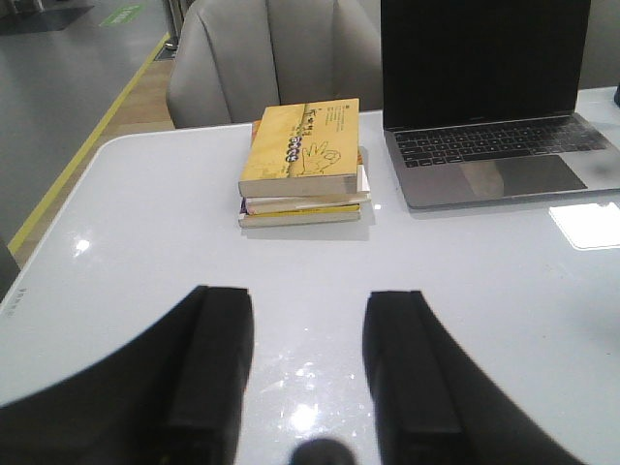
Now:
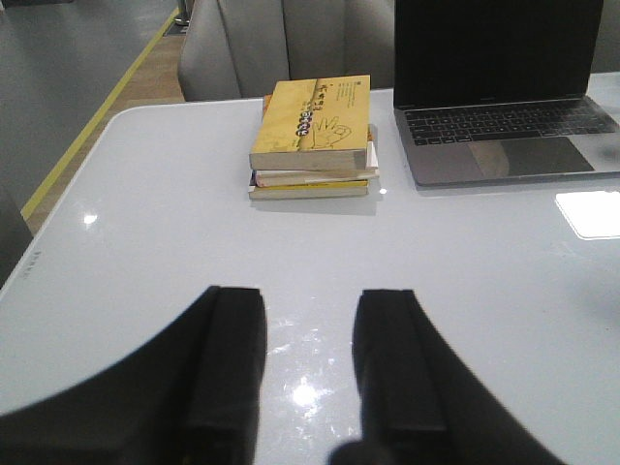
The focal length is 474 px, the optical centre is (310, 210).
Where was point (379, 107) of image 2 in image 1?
[368, 129]
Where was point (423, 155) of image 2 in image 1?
[415, 177]
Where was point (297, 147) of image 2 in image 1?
[287, 174]
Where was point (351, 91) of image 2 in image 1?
[340, 115]
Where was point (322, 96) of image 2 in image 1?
[311, 120]
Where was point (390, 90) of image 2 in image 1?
[380, 112]
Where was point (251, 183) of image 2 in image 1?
[241, 211]
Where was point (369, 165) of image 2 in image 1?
[360, 189]
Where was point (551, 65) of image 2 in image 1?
[539, 83]
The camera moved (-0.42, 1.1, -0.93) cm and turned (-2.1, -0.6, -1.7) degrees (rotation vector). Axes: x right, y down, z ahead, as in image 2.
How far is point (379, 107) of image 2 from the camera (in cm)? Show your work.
Match in image 1: (368, 129)
Lens distortion: small
With the camera's turn undone = (368, 129) rotated by (2.1, 0.6, 1.7) degrees = (376, 113)
Parallax in y = 113 - 107 = 6 px, too small to triangulate
Estimated depth: about 78.6 cm
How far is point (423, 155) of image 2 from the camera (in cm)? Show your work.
Match in image 1: (415, 177)
Lens distortion: small
With the camera's turn undone = (415, 177) rotated by (2.1, 0.6, 1.7) degrees = (422, 163)
Parallax in y = 163 - 155 = 8 px, too small to triangulate
Estimated depth: about 64.9 cm
